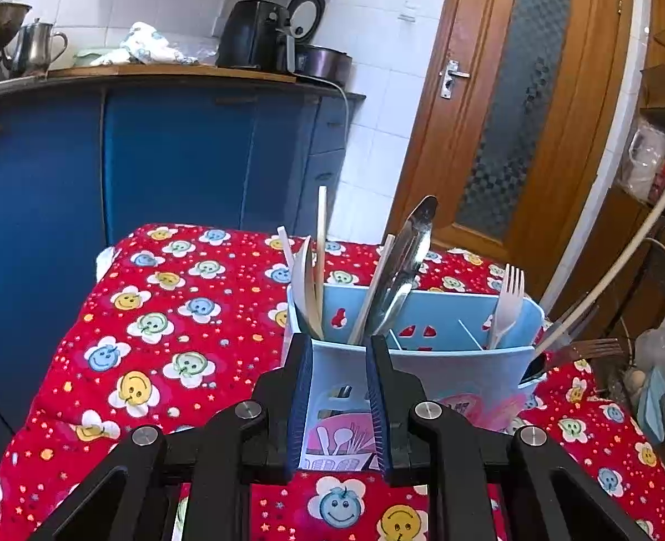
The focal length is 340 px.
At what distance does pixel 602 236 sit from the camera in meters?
1.06

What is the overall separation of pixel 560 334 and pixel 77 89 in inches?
26.87

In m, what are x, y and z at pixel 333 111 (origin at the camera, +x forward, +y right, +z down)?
(1.260, 0.000, -0.630)

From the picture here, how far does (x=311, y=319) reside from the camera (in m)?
0.19

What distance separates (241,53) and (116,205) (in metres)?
0.75

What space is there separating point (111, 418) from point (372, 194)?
5.089ft

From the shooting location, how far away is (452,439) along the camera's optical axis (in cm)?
6.6

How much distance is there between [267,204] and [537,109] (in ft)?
3.89

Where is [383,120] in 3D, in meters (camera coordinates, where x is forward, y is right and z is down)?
(1.458, 0.233, -0.685)

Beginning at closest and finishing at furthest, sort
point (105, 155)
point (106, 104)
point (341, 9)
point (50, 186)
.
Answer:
point (50, 186) < point (106, 104) < point (105, 155) < point (341, 9)

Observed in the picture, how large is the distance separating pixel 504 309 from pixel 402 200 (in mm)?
1379

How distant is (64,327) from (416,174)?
1.43 meters

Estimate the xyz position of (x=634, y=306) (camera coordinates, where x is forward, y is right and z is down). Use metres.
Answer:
(0.647, 0.803, 0.109)

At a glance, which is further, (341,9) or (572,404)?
(341,9)

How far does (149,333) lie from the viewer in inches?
10.41

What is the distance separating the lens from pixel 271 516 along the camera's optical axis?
16.4 cm

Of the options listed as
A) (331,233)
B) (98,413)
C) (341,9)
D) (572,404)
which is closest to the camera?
(98,413)

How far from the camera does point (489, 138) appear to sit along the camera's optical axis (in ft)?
4.25

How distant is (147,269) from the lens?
0.34 metres

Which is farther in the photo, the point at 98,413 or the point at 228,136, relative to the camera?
the point at 228,136

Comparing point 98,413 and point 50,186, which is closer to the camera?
point 98,413

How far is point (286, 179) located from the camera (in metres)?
1.18

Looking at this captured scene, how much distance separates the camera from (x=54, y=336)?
1.651ft
